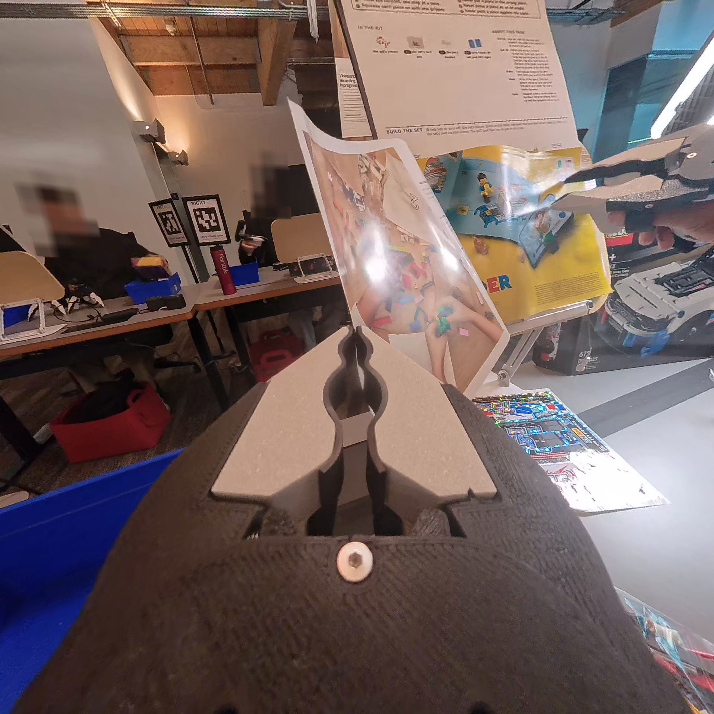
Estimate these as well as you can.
Input: Give me the depth of the stand seen at (541, 320). Tell me briefly.
Output: Roughly 0.354 meters from the viewpoint.
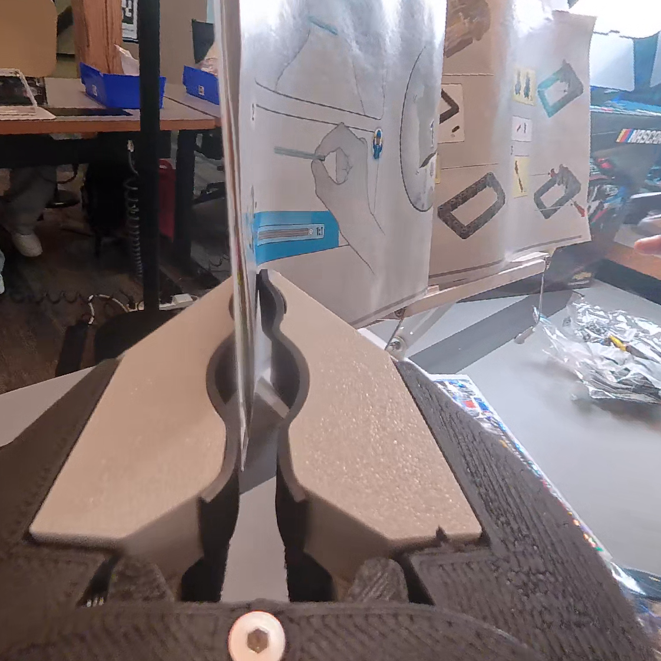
Input: Give me the depth of the open booklet seen at (508, 144). Tell me briefly.
Output: Roughly 0.367 meters from the viewpoint.
